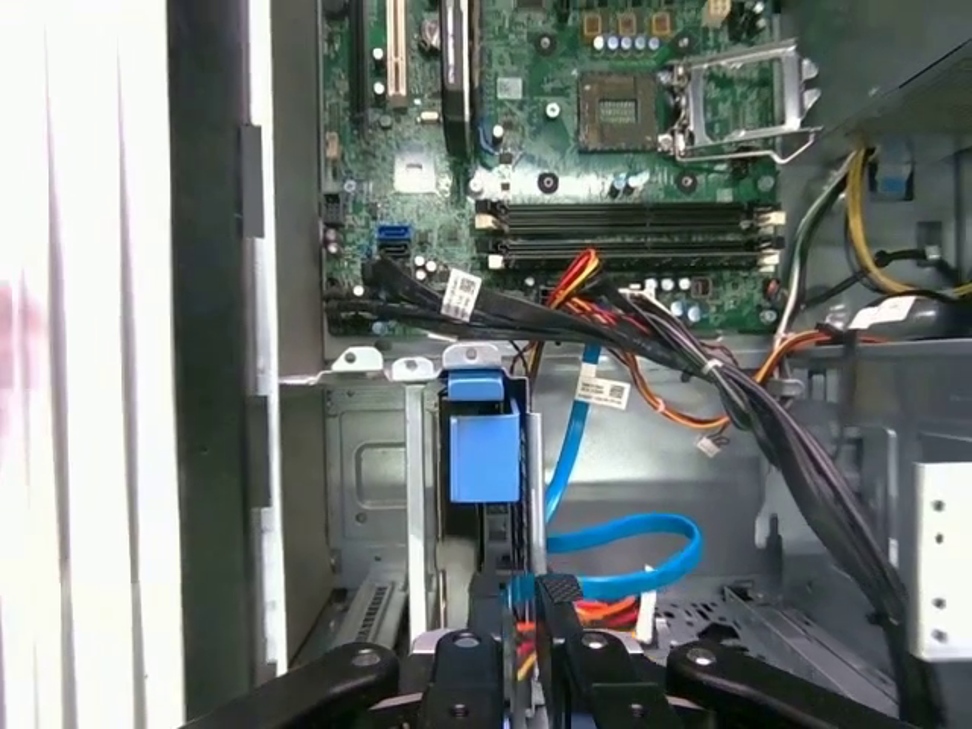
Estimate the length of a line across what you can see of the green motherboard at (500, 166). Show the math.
Physical size ≈ 24.1 cm
Edge pixels: (322, 166), (773, 166)
Size in the image = 773 − 322 = 451 px
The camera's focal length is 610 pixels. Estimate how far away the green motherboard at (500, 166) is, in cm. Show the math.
Distance from the camera = focal length × physical size ÷ size in the image = 610 × 24.1 ÷ 451 = 32.6 cm
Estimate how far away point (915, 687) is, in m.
0.201
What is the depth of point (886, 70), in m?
0.249
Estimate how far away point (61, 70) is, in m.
0.333
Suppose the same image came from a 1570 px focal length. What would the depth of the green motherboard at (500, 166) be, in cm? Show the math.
Distance from the camera = focal length × physical size ÷ size in the image = 1570 × 24.1 ÷ 451 = 83.9 cm
